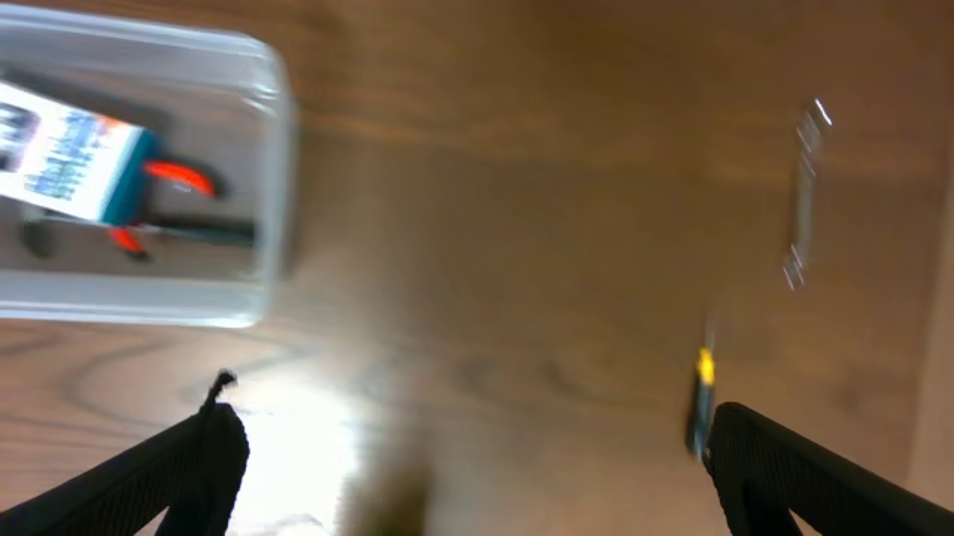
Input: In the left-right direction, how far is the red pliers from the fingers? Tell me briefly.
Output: Something like 0.233 m to the left.
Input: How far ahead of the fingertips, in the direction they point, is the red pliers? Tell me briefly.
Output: 0.306 m ahead.
